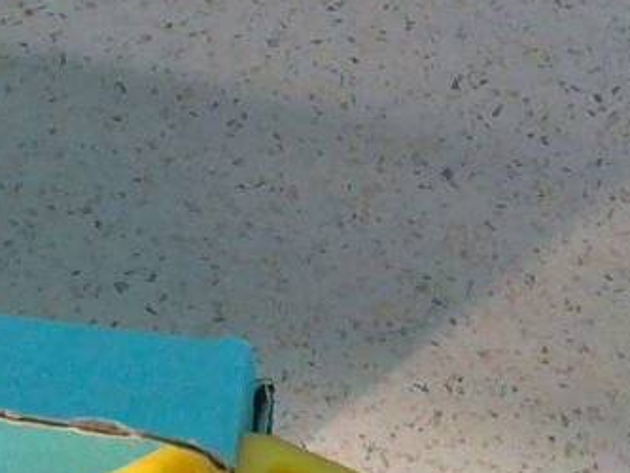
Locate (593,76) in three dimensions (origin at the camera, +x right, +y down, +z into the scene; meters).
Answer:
(0.093, -0.054, 0.260)

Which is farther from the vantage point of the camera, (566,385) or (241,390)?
(566,385)

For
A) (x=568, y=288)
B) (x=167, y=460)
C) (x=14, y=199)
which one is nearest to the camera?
(x=167, y=460)

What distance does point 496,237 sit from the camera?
24.6cm

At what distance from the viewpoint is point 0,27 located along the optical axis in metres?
0.234

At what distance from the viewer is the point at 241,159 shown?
238 mm

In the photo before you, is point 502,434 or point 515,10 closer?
point 502,434

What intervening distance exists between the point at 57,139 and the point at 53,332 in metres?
0.147

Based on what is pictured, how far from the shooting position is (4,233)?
22.3 cm

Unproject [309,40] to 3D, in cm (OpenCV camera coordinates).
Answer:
(-0.2, -6.6, 24.8)

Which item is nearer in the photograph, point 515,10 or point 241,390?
point 241,390

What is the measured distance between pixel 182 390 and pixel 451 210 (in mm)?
166

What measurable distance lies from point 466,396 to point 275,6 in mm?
140

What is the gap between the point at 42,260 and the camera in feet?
0.734

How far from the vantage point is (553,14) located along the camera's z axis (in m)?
0.262

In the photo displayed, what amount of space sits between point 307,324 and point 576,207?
0.096 m

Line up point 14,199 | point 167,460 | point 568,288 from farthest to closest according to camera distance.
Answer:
point 568,288 > point 14,199 > point 167,460

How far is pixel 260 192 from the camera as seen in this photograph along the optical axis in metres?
0.237

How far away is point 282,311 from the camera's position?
9.12 inches

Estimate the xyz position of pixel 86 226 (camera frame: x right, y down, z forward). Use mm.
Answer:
(-72, -3, 227)

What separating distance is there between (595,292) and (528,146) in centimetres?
5.1

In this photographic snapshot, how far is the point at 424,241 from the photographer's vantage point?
242mm

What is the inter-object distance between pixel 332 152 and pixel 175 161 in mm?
51
